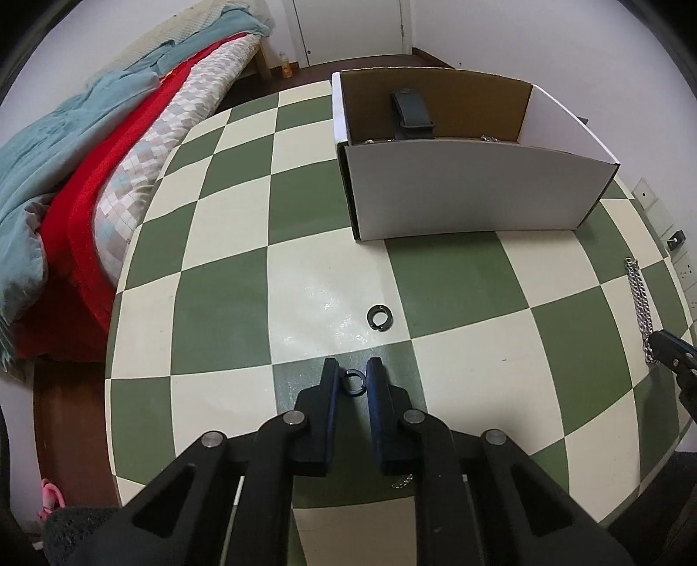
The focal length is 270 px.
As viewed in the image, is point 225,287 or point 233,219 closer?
point 225,287

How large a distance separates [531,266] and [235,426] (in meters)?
0.202

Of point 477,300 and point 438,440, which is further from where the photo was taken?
point 477,300

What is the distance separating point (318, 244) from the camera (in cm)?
16.7

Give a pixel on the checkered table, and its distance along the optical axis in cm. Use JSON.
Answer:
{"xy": [217, 314], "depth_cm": 15.4}

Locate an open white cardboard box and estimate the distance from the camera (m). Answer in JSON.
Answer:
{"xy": [475, 192], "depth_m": 0.124}

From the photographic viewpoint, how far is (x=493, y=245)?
15.3 centimetres

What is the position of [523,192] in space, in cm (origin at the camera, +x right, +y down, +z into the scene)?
(9.9, -5.9, 12.2)

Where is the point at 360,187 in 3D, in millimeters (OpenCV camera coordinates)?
(4, -52, 122)

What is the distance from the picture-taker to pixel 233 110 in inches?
11.83

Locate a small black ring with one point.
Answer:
[353,383]

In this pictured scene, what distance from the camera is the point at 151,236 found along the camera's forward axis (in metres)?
0.199

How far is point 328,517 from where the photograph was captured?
99 mm

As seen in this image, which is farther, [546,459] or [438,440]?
[546,459]

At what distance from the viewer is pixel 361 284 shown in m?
0.152

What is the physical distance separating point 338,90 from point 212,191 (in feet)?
0.485

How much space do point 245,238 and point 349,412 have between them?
13.5cm

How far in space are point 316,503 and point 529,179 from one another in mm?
204

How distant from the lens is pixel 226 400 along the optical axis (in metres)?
0.130

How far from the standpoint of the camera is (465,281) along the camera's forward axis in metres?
0.145
